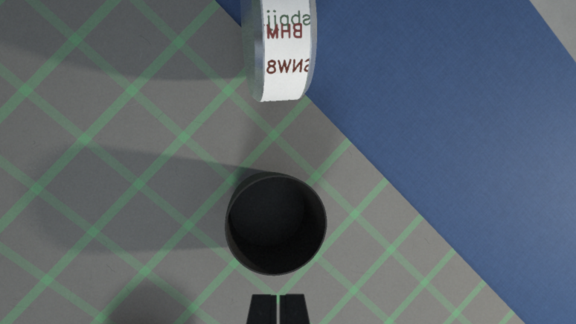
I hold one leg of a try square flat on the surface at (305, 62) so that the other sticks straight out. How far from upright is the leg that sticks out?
35 degrees

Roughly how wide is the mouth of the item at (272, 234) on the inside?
0.07 metres

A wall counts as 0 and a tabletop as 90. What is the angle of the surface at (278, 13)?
88 degrees

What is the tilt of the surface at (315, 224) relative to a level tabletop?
85 degrees

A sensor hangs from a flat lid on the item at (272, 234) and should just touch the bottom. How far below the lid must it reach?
0.05 metres

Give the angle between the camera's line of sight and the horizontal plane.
77 degrees

